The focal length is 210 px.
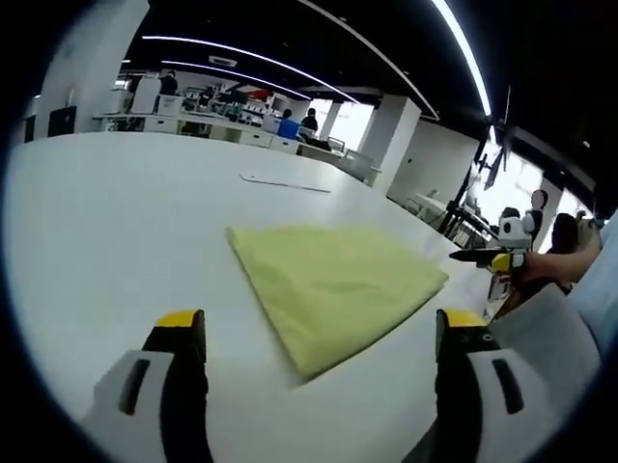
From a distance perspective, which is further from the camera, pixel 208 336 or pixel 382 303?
pixel 382 303

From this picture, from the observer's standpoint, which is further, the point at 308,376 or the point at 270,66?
the point at 270,66

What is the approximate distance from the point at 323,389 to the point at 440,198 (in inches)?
204.00

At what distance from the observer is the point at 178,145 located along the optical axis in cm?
58.4

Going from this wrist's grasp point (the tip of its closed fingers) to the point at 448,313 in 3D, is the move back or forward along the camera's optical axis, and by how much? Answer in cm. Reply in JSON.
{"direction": "back", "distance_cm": 3.3}

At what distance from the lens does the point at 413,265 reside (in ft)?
1.241

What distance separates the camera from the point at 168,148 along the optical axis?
52.4cm

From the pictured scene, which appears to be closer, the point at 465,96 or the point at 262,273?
the point at 262,273

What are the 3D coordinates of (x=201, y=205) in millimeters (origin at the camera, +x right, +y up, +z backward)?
(-197, 34, -300)

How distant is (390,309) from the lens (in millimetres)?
238

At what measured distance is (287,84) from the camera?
18.551ft

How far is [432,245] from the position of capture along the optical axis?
561 mm

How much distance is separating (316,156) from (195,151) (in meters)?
2.445

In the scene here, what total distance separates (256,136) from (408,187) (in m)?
4.149

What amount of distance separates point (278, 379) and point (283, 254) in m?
0.169

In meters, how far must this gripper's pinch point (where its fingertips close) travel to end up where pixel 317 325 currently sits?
0.073

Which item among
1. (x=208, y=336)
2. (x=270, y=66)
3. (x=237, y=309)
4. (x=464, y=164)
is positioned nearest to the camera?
(x=208, y=336)

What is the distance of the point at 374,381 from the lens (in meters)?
0.139

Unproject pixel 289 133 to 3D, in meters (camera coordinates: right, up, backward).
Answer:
(-0.399, 1.238, -2.512)

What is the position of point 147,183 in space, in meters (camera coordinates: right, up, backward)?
(-0.333, 0.082, -0.283)

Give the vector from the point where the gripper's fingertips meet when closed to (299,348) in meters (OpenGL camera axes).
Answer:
(-0.014, -0.055, -0.028)

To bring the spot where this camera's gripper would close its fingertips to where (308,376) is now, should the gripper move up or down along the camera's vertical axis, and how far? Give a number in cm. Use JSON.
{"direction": "down", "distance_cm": 7.1}

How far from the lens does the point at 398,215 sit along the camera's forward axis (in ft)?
2.393

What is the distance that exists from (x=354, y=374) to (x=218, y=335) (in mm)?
122

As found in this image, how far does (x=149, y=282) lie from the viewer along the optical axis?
0.140m

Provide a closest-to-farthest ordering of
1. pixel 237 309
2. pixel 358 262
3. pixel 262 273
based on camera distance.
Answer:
pixel 237 309
pixel 262 273
pixel 358 262

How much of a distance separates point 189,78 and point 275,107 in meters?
3.412
